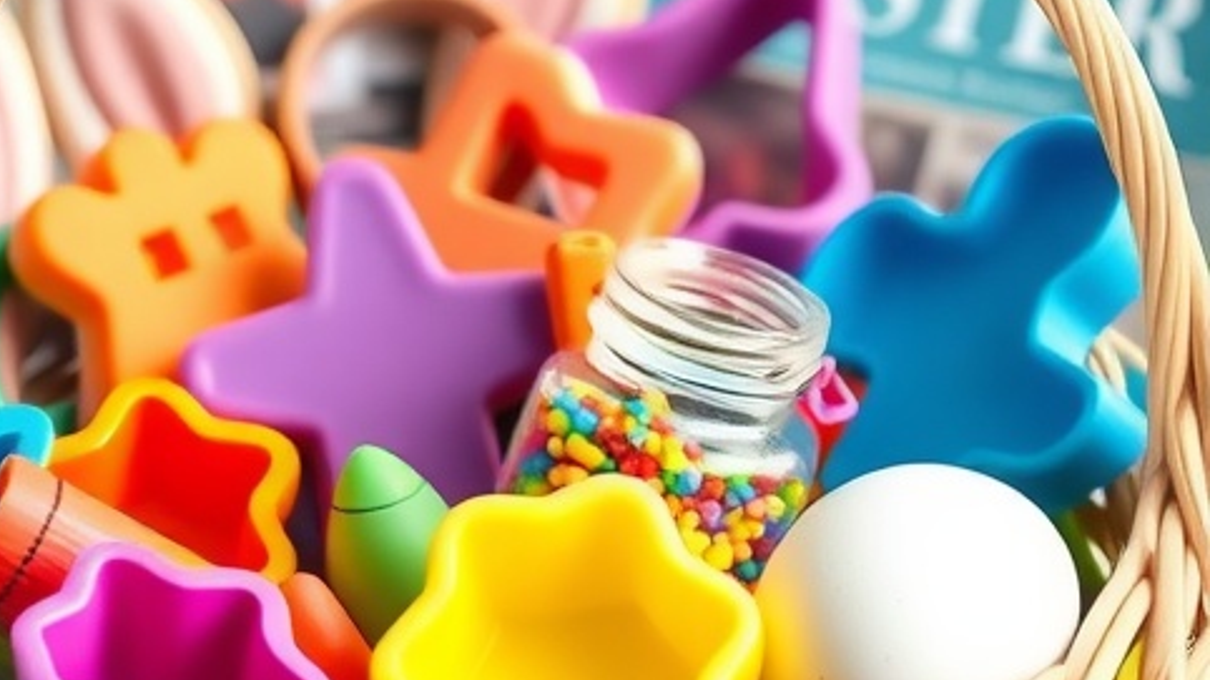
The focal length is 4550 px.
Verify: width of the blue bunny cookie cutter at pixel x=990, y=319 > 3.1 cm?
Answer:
yes
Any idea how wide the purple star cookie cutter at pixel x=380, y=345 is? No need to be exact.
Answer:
~6 cm
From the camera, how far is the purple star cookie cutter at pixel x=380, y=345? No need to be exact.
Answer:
~70 cm
